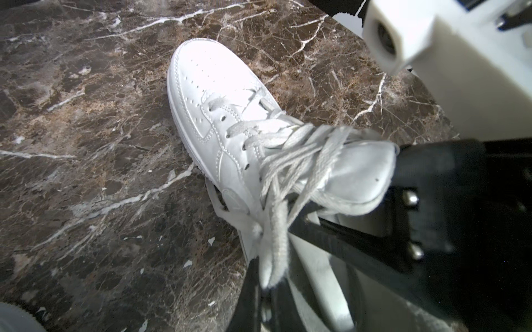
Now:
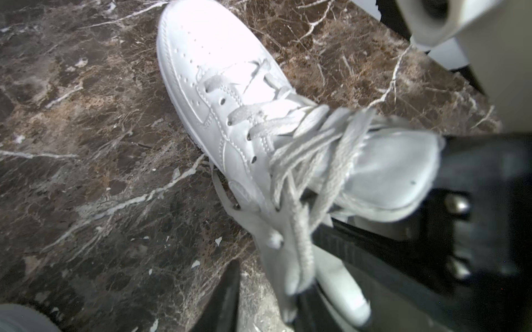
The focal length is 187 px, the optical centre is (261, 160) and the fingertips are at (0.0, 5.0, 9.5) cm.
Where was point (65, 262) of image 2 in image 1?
[55, 261]
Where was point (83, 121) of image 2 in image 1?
[83, 124]
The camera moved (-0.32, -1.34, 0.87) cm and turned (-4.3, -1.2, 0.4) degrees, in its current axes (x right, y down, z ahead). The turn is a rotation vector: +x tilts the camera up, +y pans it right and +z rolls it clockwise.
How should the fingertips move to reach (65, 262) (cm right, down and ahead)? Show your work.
Same point in image 1: (55, 261)
Lens distortion: small
With the camera's turn undone = (55, 261) rotated by (4.3, 1.2, -0.4) degrees = (71, 243)
Parallax in y = 243 - 262 = -19 px
Pixels from centre = 243 - 160 = 83 px
Depth = (focal length * move down - pixels from centre * move ahead) / parallax = (187 * (-1.34) - 83 * 0.87) / (-19) = (-250.58 - 72.21) / (-19) = -322.79 / (-19) = 17.0 cm
Right of the camera: about -17.9 cm
Down from the camera: about 8.8 cm
Offset = (right, down, depth) - fingertips = (-17.9, 8.8, 17.0) - (0.0, 5.0, 9.5) = (-17.9, 3.8, 7.5) cm
Is that point where the fingertips would close? no
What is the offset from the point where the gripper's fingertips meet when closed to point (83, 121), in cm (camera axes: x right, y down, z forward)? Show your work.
Same point in image 1: (83, 124)
Lens distortion: small
With the camera's turn undone = (83, 124) rotated by (4.3, 1.2, -0.4) degrees = (87, 111)
Parallax in y = 111 - 121 = -10 px
Pixels from centre = 111 - 160 = -49 px
Depth = (focal length * move down - pixels from centre * move ahead) / parallax = (187 * (-1.34) - (-49) * 0.87) / (-10) = (-250.58 - (-42.63)) / (-10) = -207.95 / (-10) = 20.8 cm
Right of the camera: about -19.8 cm
Down from the camera: about -4.1 cm
Offset = (right, down, depth) - fingertips = (-19.8, -4.1, 20.8) - (0.0, 5.0, 9.5) = (-19.8, -9.1, 11.3) cm
Is that point where the fingertips would close? no
